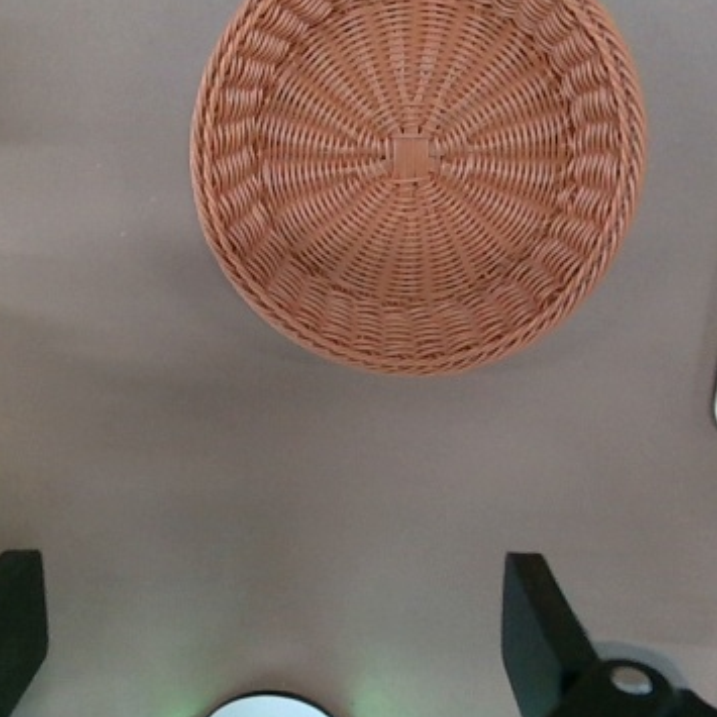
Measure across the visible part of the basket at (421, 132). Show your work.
Physical span ≈ 28.8 cm
Edges: (192, 146), (645, 146)
Apparent span = 645 - 192 = 453 px
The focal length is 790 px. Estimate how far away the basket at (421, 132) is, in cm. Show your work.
Depth = focal length × physical span / apparent span = 790 × 28.8 / 453 = 50.2 cm
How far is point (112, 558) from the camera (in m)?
0.672
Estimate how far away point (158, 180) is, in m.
0.574
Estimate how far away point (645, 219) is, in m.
0.563
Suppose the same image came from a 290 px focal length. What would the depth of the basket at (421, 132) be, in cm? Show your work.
Depth = focal length × physical span / apparent span = 290 × 28.8 / 453 = 18.4 cm
